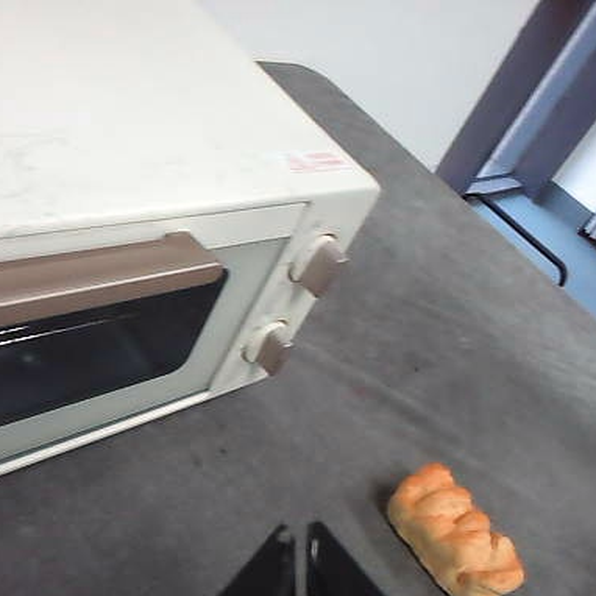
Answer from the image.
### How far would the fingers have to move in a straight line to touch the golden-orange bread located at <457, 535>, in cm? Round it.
39 centimeters, roughly.

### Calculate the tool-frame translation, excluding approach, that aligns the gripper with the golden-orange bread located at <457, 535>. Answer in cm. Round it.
Move the gripper 11 centimeters right and 20 centimeters down.

